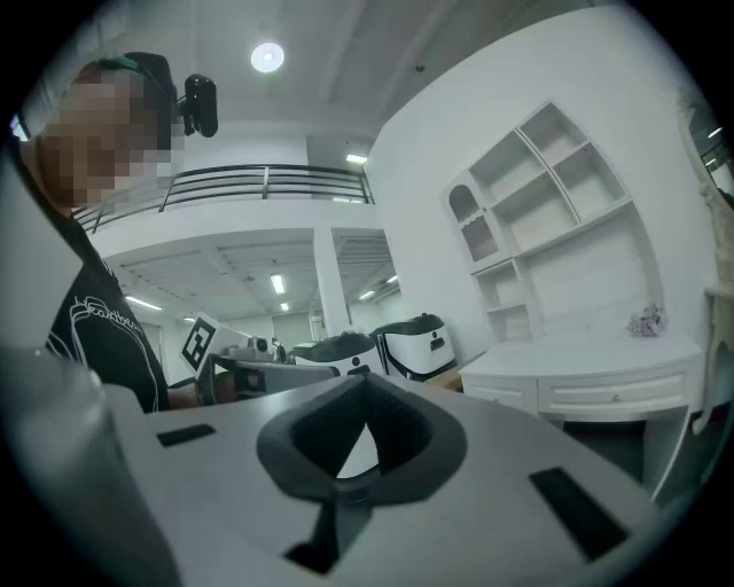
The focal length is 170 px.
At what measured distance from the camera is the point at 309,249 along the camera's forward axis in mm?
2803

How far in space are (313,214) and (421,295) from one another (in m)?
1.613

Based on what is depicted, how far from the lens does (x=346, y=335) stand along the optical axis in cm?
102.0

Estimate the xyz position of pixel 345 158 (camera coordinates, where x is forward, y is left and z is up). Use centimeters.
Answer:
(337.5, 49.8, 298.4)

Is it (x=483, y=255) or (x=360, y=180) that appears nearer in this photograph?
(x=483, y=255)

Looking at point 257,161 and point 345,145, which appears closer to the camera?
point 257,161

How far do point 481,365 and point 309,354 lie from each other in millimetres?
932

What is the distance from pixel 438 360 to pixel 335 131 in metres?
4.206

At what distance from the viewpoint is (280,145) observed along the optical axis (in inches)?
95.91

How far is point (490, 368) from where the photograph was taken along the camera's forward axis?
2.215 ft

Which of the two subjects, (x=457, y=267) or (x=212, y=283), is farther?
(x=212, y=283)

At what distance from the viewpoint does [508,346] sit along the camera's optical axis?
0.851 metres

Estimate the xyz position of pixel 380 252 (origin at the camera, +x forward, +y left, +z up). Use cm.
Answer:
(355.5, -26.0, 77.5)

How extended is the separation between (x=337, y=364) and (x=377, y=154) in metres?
2.819

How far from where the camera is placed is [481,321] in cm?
122.4

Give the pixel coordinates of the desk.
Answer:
[596, 367]

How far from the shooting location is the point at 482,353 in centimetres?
119.6

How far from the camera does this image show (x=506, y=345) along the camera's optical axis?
0.890 m
